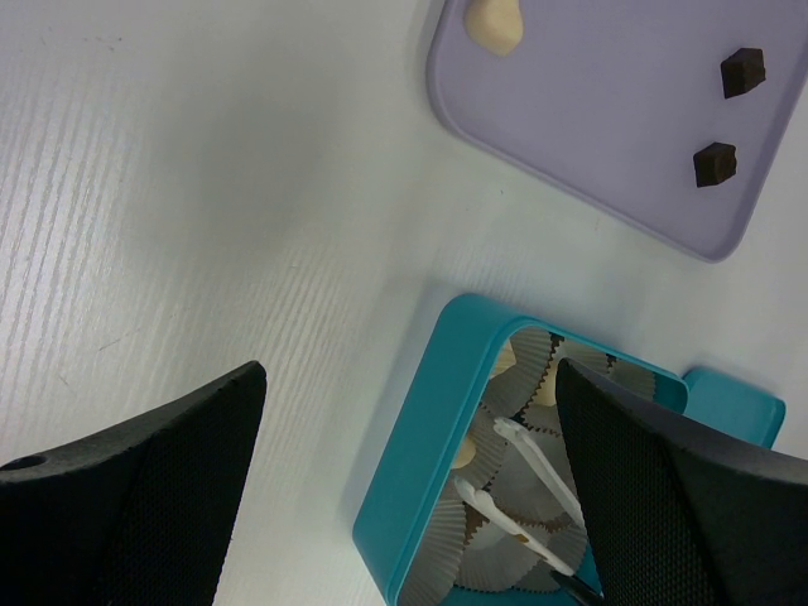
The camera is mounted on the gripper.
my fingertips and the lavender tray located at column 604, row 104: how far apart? 10.0 inches
